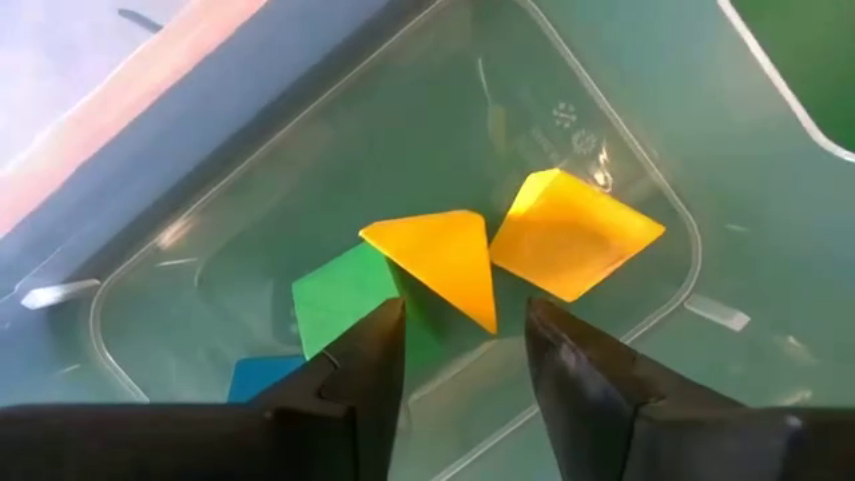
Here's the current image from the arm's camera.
The green block sits on which side of the fingers, left or right? left
How far does the arm still need to advance before the fingertips are even with the green block? about 1.2 centimeters
